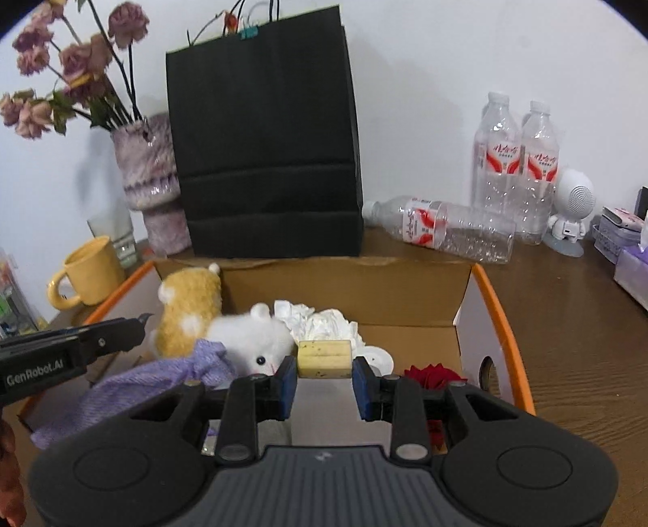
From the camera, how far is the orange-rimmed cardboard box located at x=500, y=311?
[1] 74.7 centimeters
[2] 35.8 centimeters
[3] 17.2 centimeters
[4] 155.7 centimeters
[3] 17.2 centimeters
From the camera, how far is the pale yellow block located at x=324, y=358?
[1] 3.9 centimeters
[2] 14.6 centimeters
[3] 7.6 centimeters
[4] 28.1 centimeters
[2] 14.6 centimeters
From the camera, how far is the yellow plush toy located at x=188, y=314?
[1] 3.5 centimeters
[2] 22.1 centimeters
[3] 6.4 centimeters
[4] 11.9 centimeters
[2] 22.1 centimeters
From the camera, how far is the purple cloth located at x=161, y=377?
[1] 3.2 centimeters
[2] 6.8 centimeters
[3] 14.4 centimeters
[3] 14.4 centimeters
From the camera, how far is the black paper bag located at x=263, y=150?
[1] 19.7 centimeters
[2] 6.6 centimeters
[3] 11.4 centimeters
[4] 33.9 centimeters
[4] 33.9 centimeters
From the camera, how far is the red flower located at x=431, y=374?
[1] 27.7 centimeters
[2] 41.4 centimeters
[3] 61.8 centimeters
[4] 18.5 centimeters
[4] 18.5 centimeters
